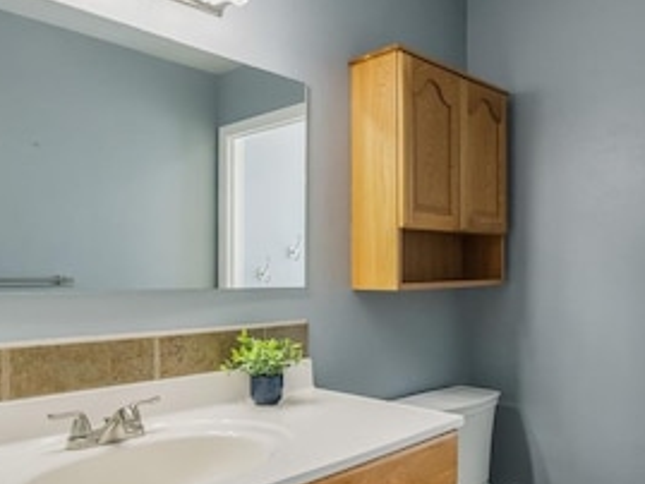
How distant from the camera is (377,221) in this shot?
6.07 ft

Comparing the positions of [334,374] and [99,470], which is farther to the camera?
[334,374]

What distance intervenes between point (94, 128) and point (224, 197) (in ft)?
1.10

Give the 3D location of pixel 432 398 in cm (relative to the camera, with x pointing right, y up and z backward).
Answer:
(41, -56, -203)

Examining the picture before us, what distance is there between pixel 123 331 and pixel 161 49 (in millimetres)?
681

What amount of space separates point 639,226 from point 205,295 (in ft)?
4.65

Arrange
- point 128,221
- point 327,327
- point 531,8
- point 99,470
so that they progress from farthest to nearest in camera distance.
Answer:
point 531,8 → point 327,327 → point 128,221 → point 99,470

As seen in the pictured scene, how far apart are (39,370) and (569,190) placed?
5.70ft

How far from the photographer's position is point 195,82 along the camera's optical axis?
1.58 metres

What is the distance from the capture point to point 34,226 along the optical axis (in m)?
1.32

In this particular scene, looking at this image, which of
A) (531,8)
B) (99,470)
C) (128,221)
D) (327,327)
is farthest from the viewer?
(531,8)

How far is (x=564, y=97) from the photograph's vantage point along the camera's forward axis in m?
2.10

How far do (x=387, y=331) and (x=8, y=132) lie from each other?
1.24 metres

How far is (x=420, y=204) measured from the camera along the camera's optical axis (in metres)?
1.85

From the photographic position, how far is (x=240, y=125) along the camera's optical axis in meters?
1.65

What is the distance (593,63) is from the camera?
2029mm

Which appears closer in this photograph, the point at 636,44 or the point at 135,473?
the point at 135,473

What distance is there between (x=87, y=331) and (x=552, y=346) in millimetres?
1570

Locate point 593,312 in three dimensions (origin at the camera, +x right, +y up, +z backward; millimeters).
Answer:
(986, -257, -1989)

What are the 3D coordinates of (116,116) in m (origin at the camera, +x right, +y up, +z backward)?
(-0.45, 0.28, -1.46)

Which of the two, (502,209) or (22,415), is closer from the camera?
(22,415)

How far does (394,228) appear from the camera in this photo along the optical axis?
5.92 feet

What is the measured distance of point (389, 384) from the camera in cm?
202
